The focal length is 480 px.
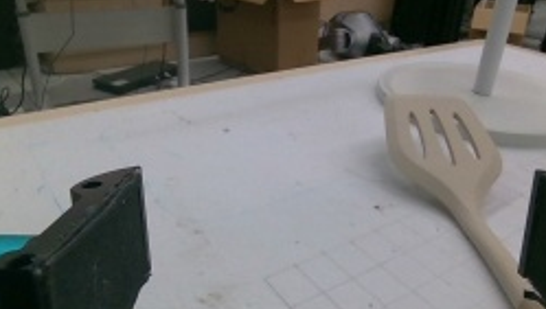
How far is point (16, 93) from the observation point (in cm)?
219.6

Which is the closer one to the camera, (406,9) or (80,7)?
(80,7)

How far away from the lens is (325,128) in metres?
0.415

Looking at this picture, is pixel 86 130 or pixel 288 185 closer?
pixel 288 185

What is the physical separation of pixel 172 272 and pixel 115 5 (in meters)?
2.292

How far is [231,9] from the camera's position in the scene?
2.518 m

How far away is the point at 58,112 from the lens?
1.399 ft

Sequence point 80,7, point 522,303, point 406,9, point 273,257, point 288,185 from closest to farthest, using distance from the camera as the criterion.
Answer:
point 522,303
point 273,257
point 288,185
point 80,7
point 406,9

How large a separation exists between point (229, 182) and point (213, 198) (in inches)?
0.84

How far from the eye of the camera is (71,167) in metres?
0.340

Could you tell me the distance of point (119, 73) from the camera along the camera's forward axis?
7.869 ft

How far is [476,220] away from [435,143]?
6.8 cm

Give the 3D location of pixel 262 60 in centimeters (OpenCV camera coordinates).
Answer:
(-5.5, -48.2, 246.4)

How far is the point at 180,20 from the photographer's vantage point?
6.513 ft

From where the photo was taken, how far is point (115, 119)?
0.417 m

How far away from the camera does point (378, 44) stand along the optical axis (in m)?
2.562

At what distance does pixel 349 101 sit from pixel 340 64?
125 mm

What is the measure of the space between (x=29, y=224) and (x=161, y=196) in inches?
3.04

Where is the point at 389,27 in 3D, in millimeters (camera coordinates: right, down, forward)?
(836, -912, 3423)

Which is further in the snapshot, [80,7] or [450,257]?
[80,7]

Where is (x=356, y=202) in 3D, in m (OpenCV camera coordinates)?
(0.055, 0.032, 0.309)

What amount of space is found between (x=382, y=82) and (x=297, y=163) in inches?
7.36

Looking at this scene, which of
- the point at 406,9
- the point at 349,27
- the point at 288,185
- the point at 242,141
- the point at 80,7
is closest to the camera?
the point at 288,185
